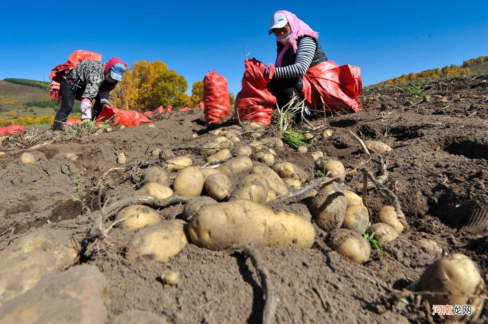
Width of the pink headscarf near column 296, row 32 greater than 0.8 meters?
Answer: No
Width of the red plastic bag near column 254, row 95 greater than 0.2 meters?
Answer: Yes
What's the 3D distance the pink headscarf near column 296, row 32 to the red plastic bag near column 254, row 95?
Answer: 0.72 meters
please estimate depth for the woman in pink headscarf near column 308, row 68
Answer: 2.95 meters
